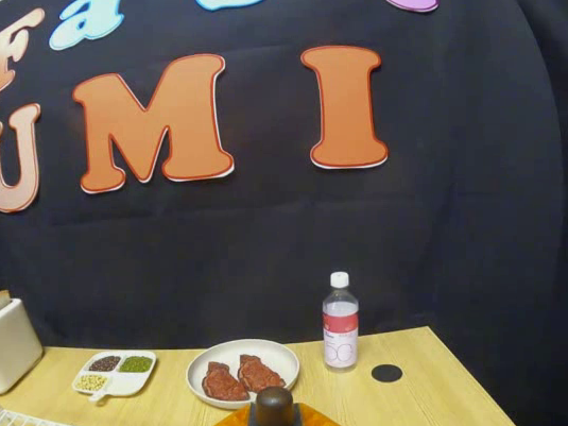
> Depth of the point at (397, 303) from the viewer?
67.6 cm
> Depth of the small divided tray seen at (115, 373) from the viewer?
51.0 cm
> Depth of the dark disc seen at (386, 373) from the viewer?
47.8 cm
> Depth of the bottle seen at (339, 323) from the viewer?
48.9 cm
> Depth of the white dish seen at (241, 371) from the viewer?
50.9 cm
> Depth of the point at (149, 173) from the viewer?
65.6 cm
